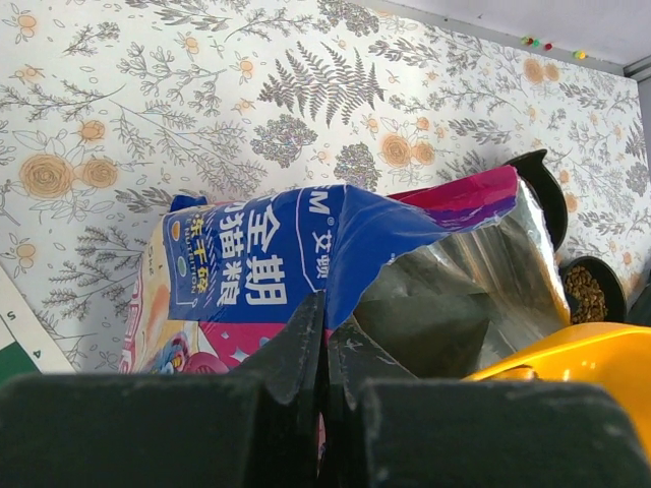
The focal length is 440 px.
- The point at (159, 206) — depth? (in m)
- Roughly 0.407 metres
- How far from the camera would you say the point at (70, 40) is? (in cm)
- Roughly 39.7 centimetres
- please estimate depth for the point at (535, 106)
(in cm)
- Roughly 63.5 centimetres
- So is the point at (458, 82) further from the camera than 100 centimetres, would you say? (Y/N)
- N
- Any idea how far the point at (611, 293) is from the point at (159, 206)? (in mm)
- Roughly 576 millimetres
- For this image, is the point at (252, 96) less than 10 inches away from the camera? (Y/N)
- N
